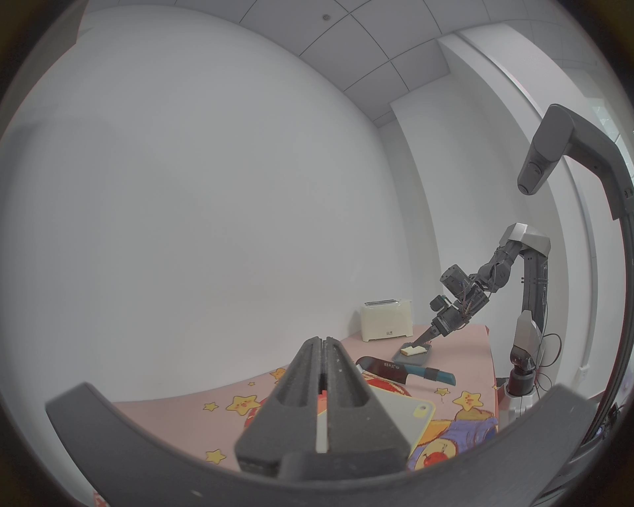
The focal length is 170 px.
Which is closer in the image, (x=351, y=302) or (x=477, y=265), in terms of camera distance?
(x=351, y=302)

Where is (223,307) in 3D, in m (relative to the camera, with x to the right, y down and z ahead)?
(-0.271, 0.151, 0.438)

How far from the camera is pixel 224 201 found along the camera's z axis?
487 millimetres

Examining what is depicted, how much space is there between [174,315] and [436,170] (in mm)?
2038

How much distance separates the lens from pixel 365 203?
1140 mm

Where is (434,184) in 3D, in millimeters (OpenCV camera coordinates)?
(1087, -660, 1377)

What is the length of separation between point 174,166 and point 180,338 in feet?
1.59

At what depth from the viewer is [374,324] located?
69.3 cm

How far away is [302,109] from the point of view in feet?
2.81

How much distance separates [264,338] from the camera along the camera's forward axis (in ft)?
1.65

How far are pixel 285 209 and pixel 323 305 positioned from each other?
1.385 ft

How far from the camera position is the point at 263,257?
1.823 ft

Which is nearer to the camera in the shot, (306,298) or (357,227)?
(306,298)

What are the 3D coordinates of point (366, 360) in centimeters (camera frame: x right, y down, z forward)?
(13.3, 30.4, 43.2)

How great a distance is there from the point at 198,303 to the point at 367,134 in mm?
1985

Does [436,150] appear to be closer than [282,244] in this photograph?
No

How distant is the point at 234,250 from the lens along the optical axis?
1.609 feet

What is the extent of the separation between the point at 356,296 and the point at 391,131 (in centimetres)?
215.0

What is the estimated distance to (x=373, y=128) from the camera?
181.0 cm

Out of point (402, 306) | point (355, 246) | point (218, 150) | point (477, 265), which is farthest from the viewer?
point (477, 265)

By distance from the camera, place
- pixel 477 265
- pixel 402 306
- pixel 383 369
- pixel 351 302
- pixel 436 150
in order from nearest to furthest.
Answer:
pixel 383 369 → pixel 402 306 → pixel 351 302 → pixel 477 265 → pixel 436 150

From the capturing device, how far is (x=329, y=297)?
738 millimetres

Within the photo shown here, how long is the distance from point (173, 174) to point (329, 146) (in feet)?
2.89
